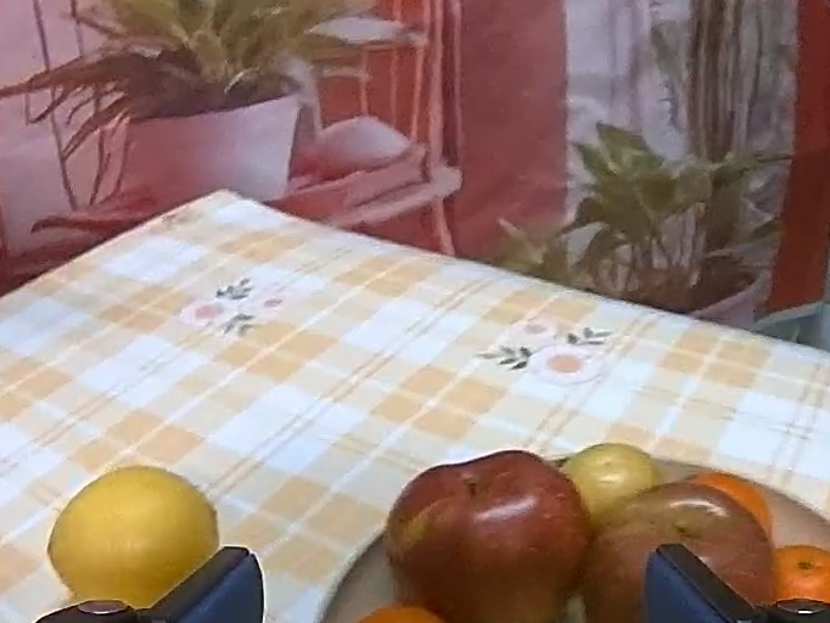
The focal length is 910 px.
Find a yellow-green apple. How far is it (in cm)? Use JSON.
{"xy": [612, 473], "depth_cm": 31.2}
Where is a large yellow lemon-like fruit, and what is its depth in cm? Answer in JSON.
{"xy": [134, 534], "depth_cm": 29.5}
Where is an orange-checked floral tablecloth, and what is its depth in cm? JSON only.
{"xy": [375, 352], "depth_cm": 48.3}
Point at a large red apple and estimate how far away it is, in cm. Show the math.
Pixel: (491, 546)
Edge pixels: (409, 485), (573, 594)
Size in the image = √((573 − 409)² + (594 − 485)²) = 197 px
Physical size ≈ 6.3 cm
Distance from the camera = focal length × physical size / size in the image = 910 × 6.3 / 197 = 29.1 cm
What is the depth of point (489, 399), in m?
0.438
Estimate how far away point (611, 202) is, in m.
0.906
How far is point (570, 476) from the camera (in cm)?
31.8
